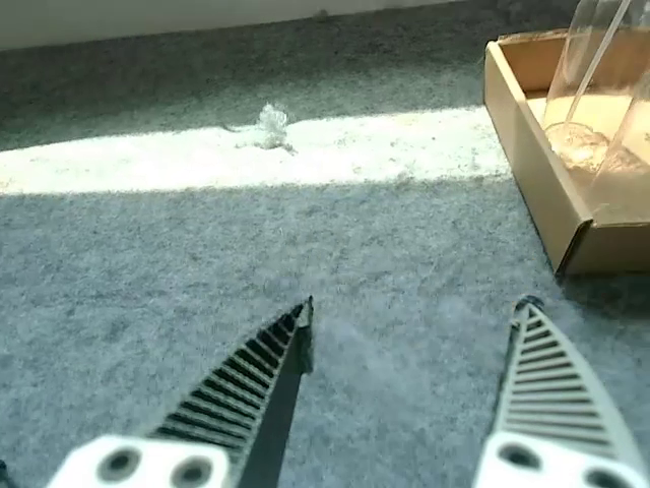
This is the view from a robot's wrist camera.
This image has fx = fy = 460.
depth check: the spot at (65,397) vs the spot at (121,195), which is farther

The more distant is the spot at (121,195).

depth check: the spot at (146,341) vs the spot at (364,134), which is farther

The more distant is the spot at (364,134).

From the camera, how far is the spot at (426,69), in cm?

Approximately 34.0cm.

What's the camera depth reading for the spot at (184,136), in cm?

Maybe 32.3cm.

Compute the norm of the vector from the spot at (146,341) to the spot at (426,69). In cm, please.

Roughly 26.6cm in a straight line.

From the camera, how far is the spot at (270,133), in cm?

About 30.6cm from the camera.

